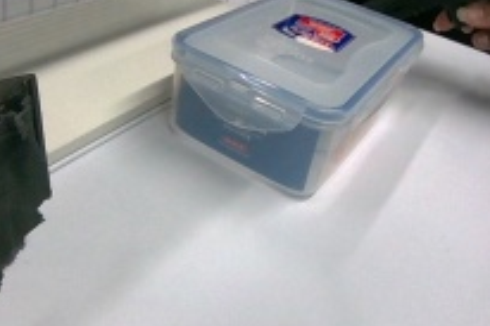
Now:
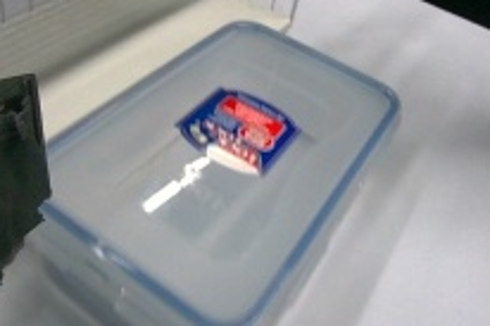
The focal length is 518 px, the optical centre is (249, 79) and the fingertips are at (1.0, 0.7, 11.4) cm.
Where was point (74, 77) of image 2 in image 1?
[96, 53]
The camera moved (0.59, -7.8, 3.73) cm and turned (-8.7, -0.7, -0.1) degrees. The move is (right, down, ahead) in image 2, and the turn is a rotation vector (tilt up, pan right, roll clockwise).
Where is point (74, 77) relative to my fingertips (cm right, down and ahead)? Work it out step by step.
Same point in image 1: (96, 53)
Lens distortion: small
With the camera's turn undone = (96, 53) rotated by (8.7, 0.7, 0.1) degrees = (100, -27)
Disparity in y = -27 - 77 = -104 px
Pixels from centre = -27 - 79 = -106 px
Depth = (focal length × move down - pixels from centre × move ahead) / disparity = (518 × (-7.8) - (-106) × 3.73) / (-104) = (-4040.4 - (-395.38)) / (-104) = -3645.02 / (-104) = 35.0 cm
Right of the camera = (x - centre x) × depth / focal length = (74 - 249) × 35.0 / 518 = -11.8 cm
Down from the camera = (y - centre y) × depth / focal length = (77 - 79) × 35.0 / 518 = -0.1 cm
Offset = (right, down, depth) - fingertips = (-11.8, -0.1, 35.0) - (1.0, 0.7, 11.4) = (-12.8, -0.8, 23.6) cm
If I closed now, would that point be between the fingertips? no
